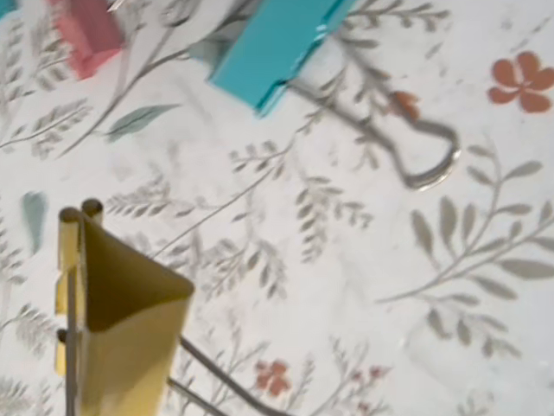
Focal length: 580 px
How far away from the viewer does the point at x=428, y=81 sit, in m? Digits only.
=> 0.208
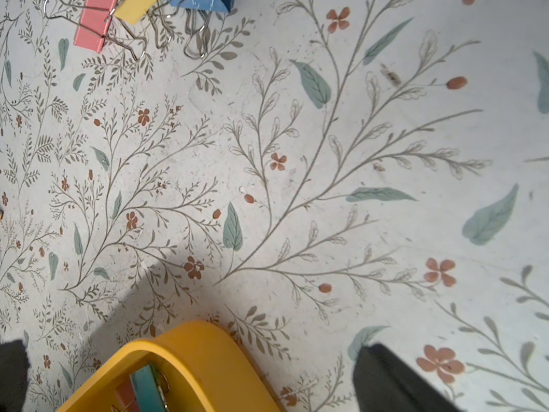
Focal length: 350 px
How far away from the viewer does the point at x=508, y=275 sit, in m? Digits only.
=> 0.203
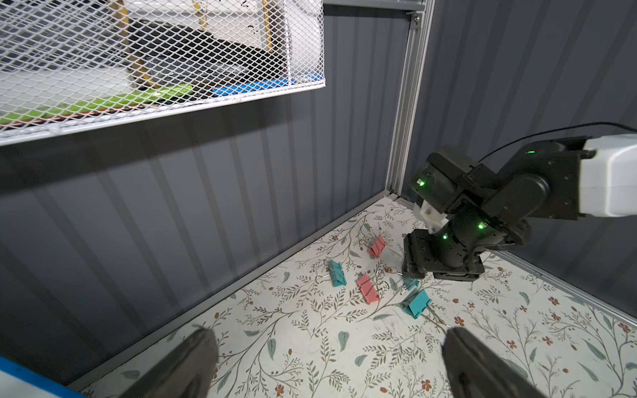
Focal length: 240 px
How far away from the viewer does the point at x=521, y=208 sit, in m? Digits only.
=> 0.226
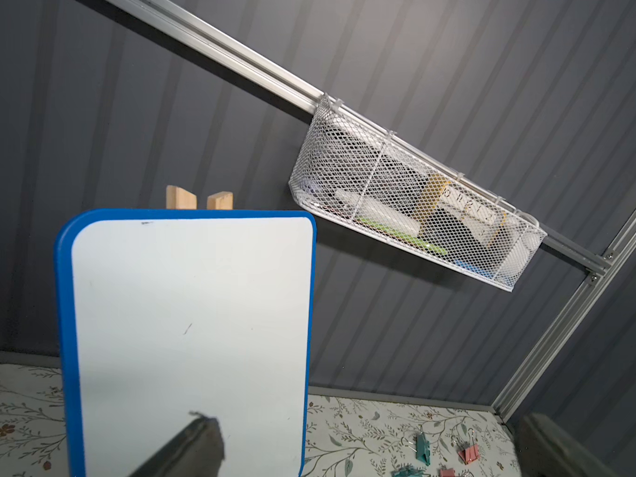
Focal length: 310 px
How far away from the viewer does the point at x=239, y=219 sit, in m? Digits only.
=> 0.260
